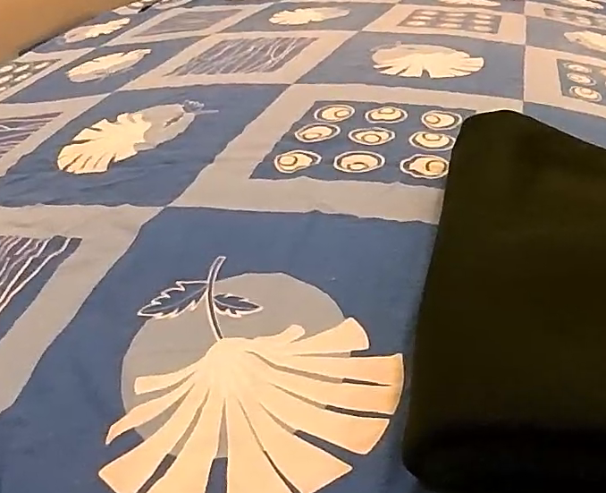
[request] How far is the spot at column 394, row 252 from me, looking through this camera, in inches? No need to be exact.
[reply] Approximately 11 inches.
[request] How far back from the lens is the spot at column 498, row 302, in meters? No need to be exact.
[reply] Looks like 0.19 meters.
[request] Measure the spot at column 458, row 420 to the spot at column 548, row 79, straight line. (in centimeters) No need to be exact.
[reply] About 52 centimeters, straight-line.
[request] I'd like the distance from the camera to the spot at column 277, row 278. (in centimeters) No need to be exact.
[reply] About 28 centimeters.
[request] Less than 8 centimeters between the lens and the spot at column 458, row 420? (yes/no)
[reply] no
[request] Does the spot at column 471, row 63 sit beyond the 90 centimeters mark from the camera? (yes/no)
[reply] no
